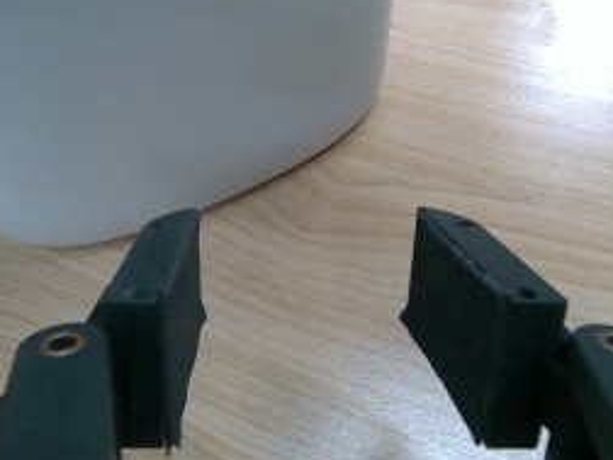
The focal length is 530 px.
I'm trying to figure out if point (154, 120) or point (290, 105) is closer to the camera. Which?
Measured from the camera, the closer of point (154, 120) and point (290, 105) is point (154, 120).
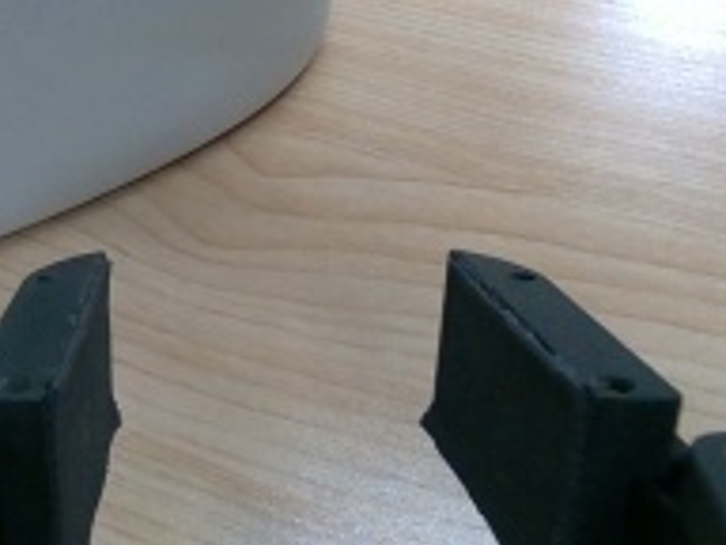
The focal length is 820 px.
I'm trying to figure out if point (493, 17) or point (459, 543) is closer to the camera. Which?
Measured from the camera, the closer of point (493, 17) and point (459, 543) is point (459, 543).
